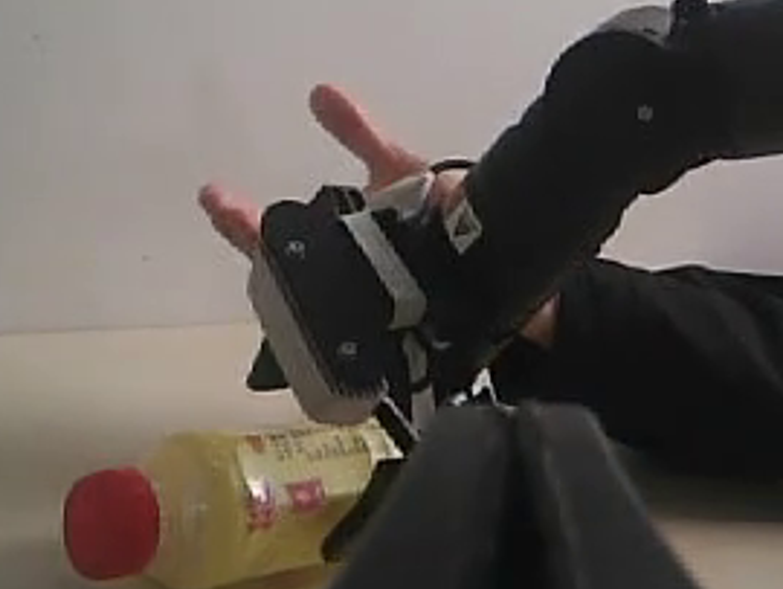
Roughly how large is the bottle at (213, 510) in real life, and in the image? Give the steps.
Physical size ≈ 11.7 cm
Opposite edges: (63, 518), (353, 504)
Size in pixels = √((353 − 63)² + (518 − 504)²) = 290 px
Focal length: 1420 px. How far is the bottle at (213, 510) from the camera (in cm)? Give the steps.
Distance = focal length × physical size / size in pixels = 1420 × 11.7 / 290 = 57.3 cm
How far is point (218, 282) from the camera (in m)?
0.856
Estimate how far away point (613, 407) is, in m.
0.725
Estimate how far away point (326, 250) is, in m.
0.531
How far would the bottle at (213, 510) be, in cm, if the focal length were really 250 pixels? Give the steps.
Distance = focal length × physical size / size in pixels = 250 × 11.7 / 290 = 10.1 cm
